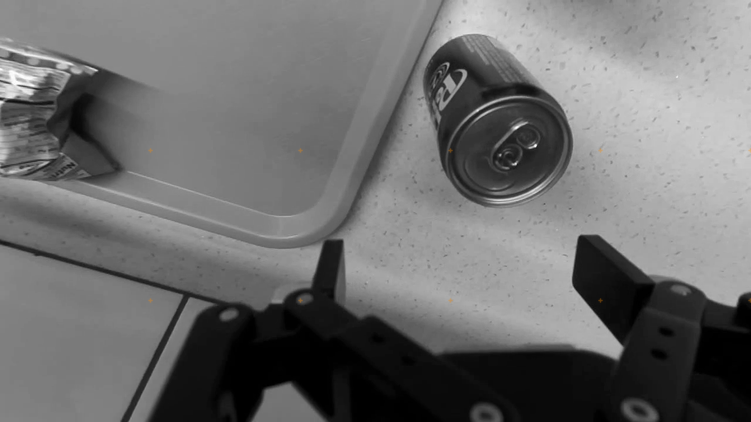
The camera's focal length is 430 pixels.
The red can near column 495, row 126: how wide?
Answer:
roughly 5.1 cm
